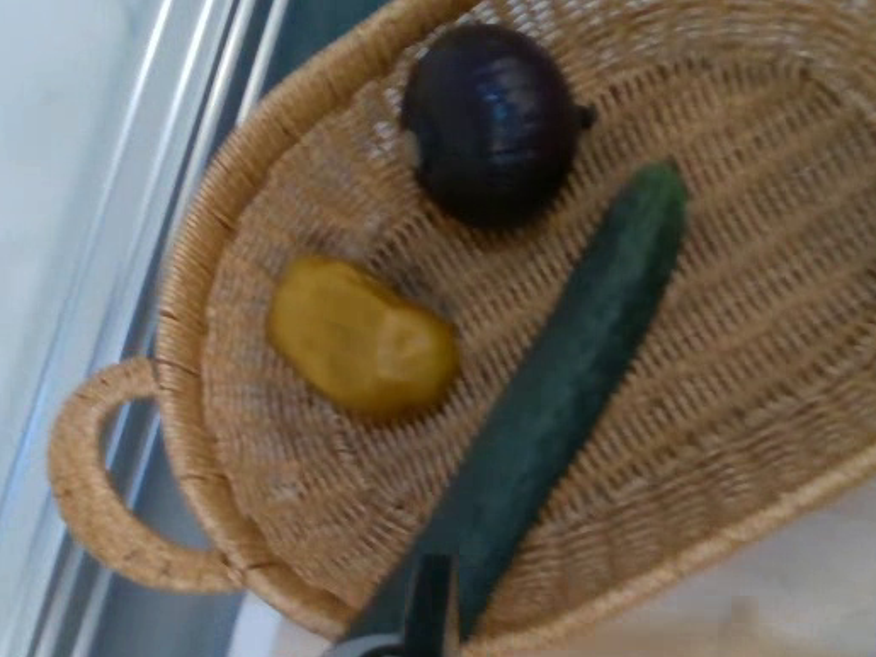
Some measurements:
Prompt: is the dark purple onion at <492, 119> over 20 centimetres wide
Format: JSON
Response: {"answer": false}

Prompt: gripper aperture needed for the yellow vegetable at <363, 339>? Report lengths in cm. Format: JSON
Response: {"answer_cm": 5.3}

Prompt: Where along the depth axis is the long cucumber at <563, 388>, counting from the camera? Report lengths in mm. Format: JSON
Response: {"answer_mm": 383}

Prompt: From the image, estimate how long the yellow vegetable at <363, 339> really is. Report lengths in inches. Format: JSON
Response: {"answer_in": 3.5}

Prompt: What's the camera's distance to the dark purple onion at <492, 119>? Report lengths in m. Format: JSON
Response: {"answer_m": 0.408}

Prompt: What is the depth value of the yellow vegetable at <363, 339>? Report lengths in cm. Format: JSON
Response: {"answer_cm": 43.0}

